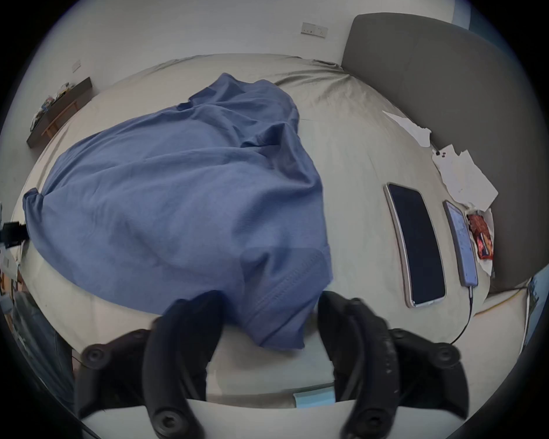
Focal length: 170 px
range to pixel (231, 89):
25.3 centimetres.
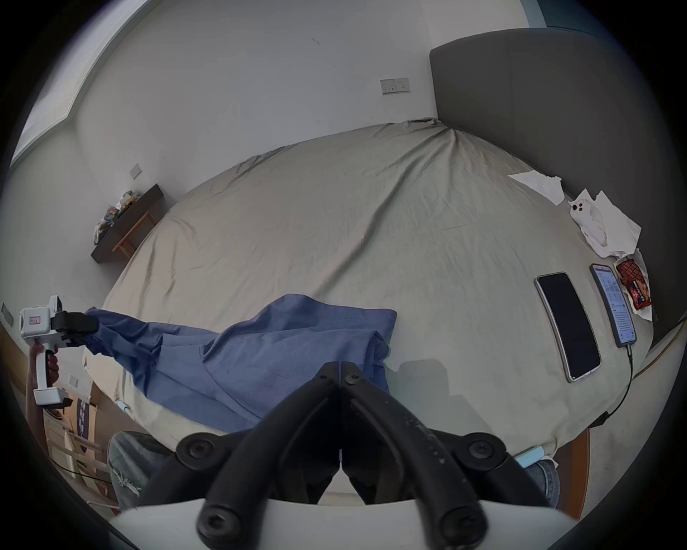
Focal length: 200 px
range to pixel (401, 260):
29.2 centimetres.
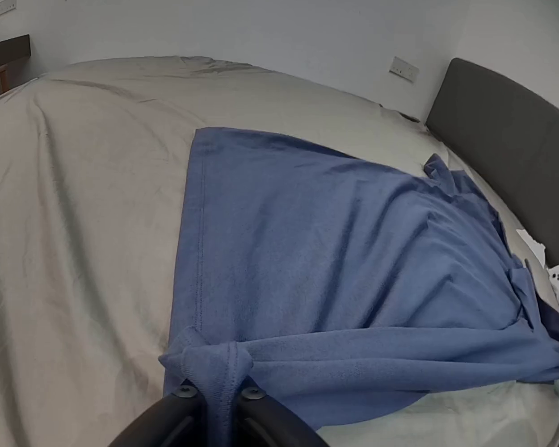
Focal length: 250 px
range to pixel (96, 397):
8.7 centimetres.
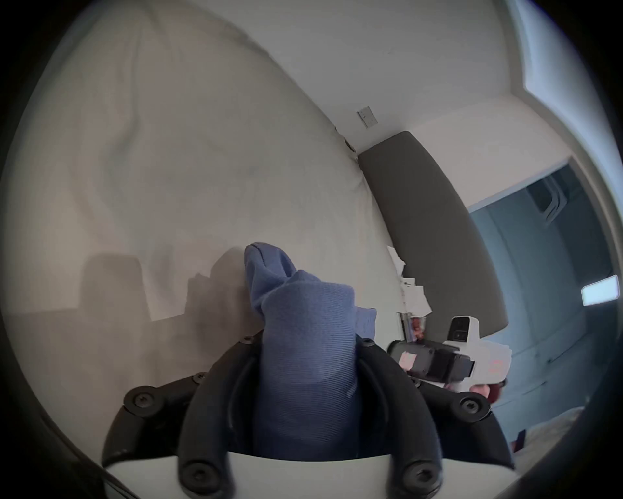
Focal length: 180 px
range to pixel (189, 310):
11.3 centimetres.
